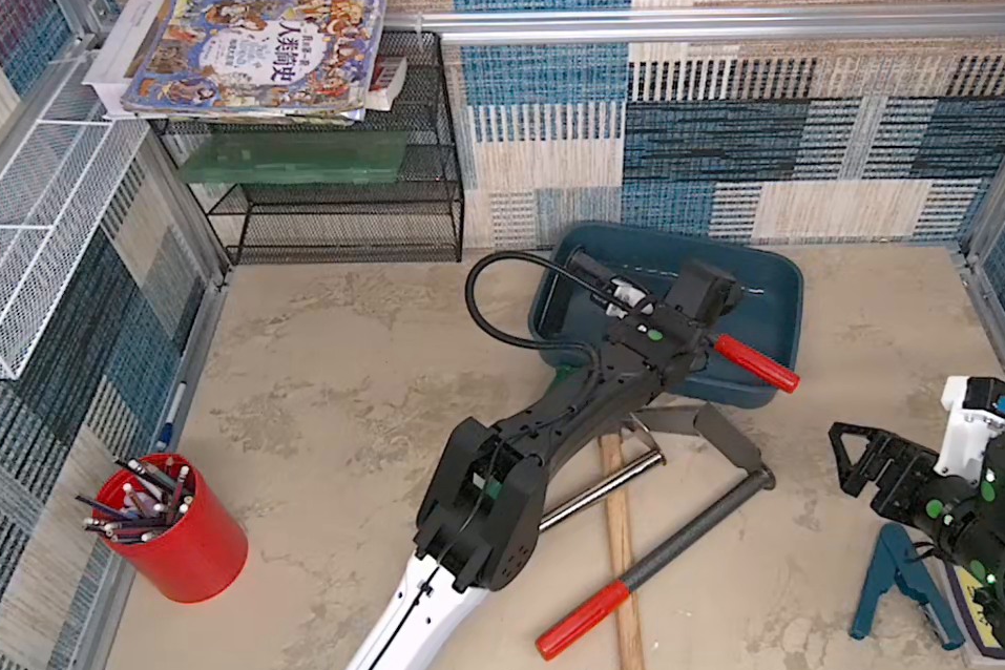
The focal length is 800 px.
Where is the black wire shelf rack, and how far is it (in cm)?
(403, 221), 121.6 cm
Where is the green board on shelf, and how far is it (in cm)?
(226, 155), 101.2 cm
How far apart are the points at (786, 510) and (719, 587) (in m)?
0.13
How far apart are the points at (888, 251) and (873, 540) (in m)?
0.53
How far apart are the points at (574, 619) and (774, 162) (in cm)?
70.0
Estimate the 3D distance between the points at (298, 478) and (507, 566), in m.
0.46
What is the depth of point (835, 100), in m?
1.08
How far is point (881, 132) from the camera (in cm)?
112.1
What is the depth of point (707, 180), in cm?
118.4
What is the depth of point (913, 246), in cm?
127.6
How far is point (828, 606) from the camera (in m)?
0.89
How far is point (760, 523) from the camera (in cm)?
95.4
